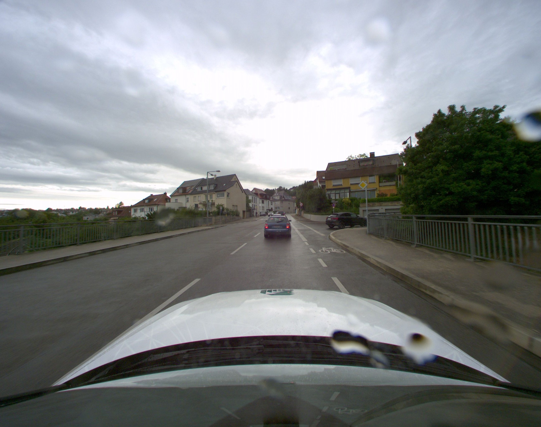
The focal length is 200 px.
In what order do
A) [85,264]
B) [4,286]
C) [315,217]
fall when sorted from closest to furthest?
[4,286]
[85,264]
[315,217]

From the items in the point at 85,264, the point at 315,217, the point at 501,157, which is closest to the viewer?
the point at 85,264

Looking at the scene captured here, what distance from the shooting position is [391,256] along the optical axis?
6206 mm

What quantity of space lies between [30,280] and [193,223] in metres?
19.1

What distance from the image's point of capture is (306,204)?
4712 centimetres

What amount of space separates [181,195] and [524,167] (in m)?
59.9

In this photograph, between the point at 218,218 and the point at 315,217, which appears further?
the point at 218,218

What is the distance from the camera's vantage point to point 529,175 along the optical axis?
11.3 metres

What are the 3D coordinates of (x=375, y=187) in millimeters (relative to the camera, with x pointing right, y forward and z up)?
(18310, 36500, 4387)

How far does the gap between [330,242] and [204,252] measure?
6.10 meters

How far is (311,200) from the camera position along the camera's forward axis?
37690mm

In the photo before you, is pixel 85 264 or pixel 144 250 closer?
pixel 85 264

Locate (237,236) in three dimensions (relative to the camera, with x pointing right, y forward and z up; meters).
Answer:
(-2.68, 14.53, -1.72)

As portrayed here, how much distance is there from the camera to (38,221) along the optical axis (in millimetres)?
77302

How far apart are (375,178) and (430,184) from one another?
2608 centimetres

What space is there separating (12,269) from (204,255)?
5.63m

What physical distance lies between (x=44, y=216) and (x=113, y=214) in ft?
102

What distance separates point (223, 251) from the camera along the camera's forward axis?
8.43 meters

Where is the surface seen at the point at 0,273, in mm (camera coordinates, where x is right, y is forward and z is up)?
(-8084, 5974, -1793)

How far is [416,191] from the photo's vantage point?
14.0 m

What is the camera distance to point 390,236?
31.7 ft

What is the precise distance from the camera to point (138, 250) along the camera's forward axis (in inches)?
383

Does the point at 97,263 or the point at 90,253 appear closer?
the point at 97,263
